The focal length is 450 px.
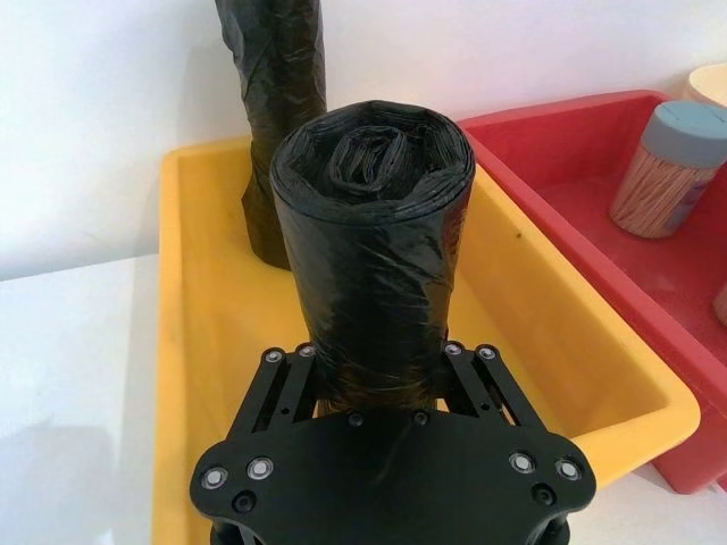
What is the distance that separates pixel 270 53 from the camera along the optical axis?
0.20 m

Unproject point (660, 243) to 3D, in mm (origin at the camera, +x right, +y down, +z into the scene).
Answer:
(218, -22, 323)

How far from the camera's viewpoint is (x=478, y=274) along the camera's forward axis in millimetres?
275

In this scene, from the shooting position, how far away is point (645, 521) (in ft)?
0.65

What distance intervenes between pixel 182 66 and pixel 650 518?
1.067 feet

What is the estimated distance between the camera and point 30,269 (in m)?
0.30

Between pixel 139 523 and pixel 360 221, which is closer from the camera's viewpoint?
pixel 360 221

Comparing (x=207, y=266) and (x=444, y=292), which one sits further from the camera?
(x=207, y=266)

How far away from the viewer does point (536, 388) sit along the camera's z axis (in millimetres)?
234

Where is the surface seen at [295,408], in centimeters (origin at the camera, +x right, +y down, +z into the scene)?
(-1.9, 3.8, 12.8)

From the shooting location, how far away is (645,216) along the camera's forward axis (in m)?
0.32

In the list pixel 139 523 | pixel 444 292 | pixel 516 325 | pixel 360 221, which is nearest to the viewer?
pixel 360 221

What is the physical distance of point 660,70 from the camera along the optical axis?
0.35 meters

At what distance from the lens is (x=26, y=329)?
259 mm

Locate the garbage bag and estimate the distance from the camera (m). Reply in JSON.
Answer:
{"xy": [375, 227], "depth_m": 0.088}

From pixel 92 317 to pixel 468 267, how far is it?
0.23 meters

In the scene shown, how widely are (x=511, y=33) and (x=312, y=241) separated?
0.878 feet

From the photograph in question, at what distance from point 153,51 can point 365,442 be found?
9.33 inches
